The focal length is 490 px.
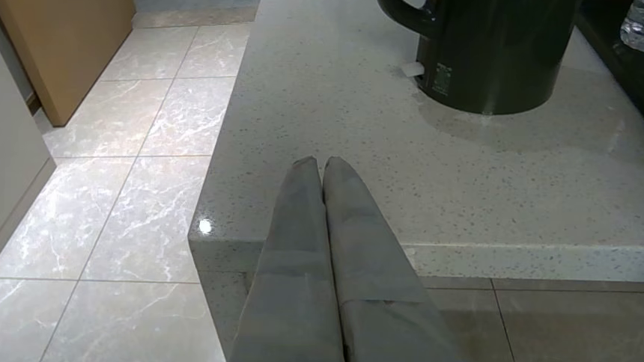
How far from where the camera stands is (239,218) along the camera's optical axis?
0.348m

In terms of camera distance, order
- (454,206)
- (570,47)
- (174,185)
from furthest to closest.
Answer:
1. (174,185)
2. (570,47)
3. (454,206)

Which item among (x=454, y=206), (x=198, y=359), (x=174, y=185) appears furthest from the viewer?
(x=174, y=185)

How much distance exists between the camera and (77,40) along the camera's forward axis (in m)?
1.807

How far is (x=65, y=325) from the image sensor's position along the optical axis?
3.518 ft

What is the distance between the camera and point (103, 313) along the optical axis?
109.4 centimetres

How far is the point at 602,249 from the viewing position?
1.033 ft

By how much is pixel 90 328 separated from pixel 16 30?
3.358ft

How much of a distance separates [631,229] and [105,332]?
105.5 cm

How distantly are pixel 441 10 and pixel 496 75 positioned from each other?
2.58 inches

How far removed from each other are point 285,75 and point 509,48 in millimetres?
202

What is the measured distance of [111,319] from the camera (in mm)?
1083

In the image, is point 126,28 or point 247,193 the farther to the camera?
point 126,28

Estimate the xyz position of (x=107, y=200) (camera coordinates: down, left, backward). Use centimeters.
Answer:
(5.6, 63.2, -137.6)

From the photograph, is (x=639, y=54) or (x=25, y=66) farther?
(x=25, y=66)

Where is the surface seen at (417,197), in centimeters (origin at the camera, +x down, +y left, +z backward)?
(1.2, -6.6, -35.2)

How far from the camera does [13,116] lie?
1348mm

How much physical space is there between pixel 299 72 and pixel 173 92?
1.416 meters

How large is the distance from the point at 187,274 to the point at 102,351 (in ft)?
0.854

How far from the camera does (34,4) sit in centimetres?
155.5

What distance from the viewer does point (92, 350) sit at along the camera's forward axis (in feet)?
3.369

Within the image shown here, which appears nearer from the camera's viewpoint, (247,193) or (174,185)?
(247,193)

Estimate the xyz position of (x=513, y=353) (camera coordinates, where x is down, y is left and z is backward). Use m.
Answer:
(0.365, -0.400, -1.049)
